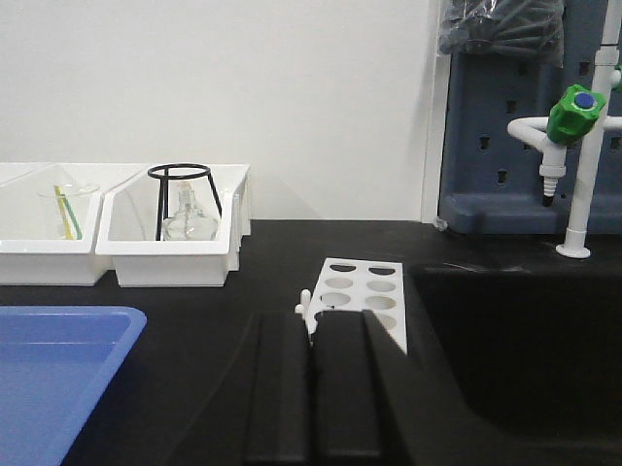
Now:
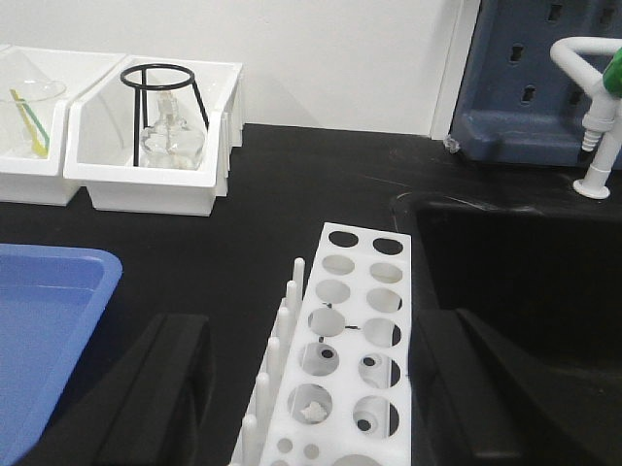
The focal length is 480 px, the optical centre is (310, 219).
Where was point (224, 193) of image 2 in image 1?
[236, 268]
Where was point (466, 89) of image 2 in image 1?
[446, 176]
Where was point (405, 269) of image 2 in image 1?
[398, 284]
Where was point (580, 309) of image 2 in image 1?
[589, 370]
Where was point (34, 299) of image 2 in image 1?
[64, 353]
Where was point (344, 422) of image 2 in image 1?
hidden
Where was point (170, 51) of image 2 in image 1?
[188, 159]
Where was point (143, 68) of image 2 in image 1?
[166, 167]
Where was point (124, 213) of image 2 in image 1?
[146, 288]
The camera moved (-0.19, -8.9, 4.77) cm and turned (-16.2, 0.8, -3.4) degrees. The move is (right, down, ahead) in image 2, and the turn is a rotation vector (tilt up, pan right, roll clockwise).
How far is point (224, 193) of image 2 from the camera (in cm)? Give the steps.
Match in image 1: (236, 268)
Lens distortion: small
With the camera's turn undone = (236, 268) rotated by (16.2, -0.8, 3.4) degrees = (229, 126)
Disparity in y = 126 - 193 = -67 px
Pixels from centre = 126 - 219 = -93 px
Depth = (focal length * move down - pixels from centre * move ahead) / disparity = (480 * (-8.9) - (-93) * 4.77) / (-67) = (-4272 - (-443.61)) / (-67) = -3828.39 / (-67) = 57.1 cm
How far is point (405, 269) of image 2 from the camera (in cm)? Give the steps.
Match in image 1: (398, 284)
Lens distortion: small
With the camera's turn undone = (398, 284) rotated by (16.2, -0.8, 3.4) degrees = (391, 152)
Disparity in y = 152 - 269 = -117 px
Pixels from centre = 152 - 219 = -67 px
Depth = (focal length * move down - pixels from centre * move ahead) / disparity = (480 * (-8.9) - (-67) * 4.77) / (-117) = (-4272 - (-319.59)) / (-117) = -3952.41 / (-117) = 33.8 cm
